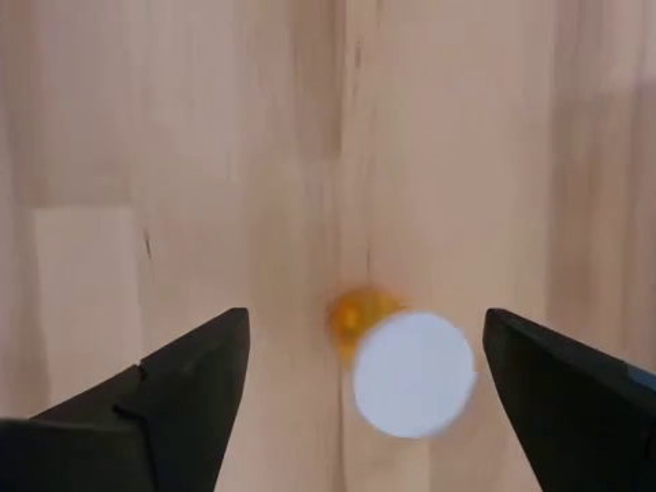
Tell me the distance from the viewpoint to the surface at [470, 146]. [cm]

21.8cm

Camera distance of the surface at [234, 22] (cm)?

19.3cm

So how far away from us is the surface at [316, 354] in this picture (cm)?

21.5cm

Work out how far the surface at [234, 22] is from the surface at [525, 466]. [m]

0.274m

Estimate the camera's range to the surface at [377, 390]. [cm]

15.1cm

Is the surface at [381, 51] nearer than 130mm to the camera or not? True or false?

false

